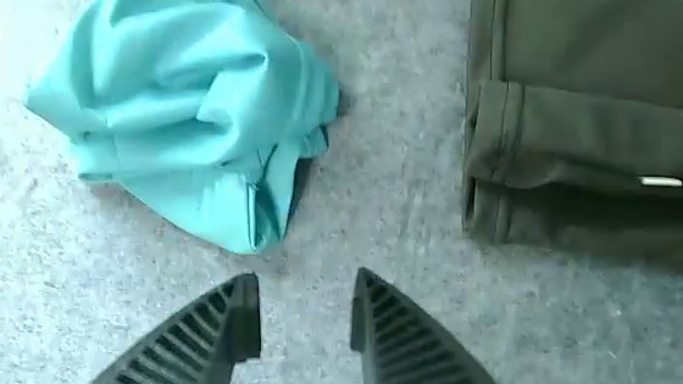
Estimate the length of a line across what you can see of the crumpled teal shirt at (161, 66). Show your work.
Real size ≈ 13.4 cm
Edges: (83, 13), (300, 160)
Size in pixels = √((300 − 83)² + (160 − 13)²) = 262 px
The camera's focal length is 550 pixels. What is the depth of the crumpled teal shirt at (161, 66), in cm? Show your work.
Depth = focal length × real size / size in pixels = 550 × 13.4 / 262 = 28.1 cm
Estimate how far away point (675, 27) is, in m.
0.279
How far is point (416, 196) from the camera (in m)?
0.299
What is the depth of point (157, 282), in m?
0.331
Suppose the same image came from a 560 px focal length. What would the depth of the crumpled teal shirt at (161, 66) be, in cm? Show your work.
Depth = focal length × real size / size in pixels = 560 × 13.4 / 262 = 28.6 cm
